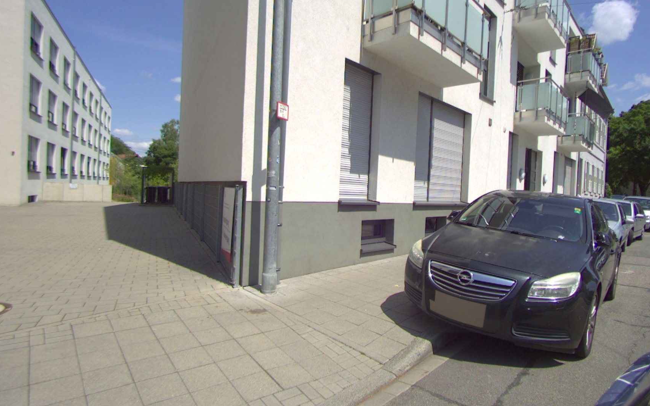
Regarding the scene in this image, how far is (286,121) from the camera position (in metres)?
5.46

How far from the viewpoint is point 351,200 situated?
681cm

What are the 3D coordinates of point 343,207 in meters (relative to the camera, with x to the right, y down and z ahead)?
(0.32, 0.08, 6.44)

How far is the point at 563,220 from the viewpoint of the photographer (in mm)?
5178

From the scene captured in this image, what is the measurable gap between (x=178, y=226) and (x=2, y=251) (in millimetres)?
5163

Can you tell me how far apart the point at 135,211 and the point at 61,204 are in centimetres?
502

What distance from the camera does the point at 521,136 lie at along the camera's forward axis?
1332 cm

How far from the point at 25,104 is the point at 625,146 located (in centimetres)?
5395

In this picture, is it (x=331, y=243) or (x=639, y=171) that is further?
(x=639, y=171)

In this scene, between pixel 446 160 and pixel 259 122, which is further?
pixel 446 160

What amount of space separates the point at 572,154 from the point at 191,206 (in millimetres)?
19090

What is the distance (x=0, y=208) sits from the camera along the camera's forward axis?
16.0m

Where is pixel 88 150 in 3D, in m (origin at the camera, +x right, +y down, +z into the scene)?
(-22.83, -4.93, 36.32)

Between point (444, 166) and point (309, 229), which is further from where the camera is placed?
point (444, 166)

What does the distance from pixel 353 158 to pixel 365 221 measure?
4.05 feet

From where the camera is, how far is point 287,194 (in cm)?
553

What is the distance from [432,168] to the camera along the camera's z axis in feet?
29.7

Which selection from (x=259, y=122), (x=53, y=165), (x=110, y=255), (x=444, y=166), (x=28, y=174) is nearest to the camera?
(x=259, y=122)

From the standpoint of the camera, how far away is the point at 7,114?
17752mm

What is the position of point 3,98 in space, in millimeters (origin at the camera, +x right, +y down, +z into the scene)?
(-15129, -4737, 17644)

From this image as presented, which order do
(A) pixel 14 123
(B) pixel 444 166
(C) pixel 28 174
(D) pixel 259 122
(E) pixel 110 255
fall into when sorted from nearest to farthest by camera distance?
(D) pixel 259 122 < (E) pixel 110 255 < (B) pixel 444 166 < (A) pixel 14 123 < (C) pixel 28 174

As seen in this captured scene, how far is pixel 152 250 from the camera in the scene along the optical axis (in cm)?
734

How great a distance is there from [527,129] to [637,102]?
66.2m
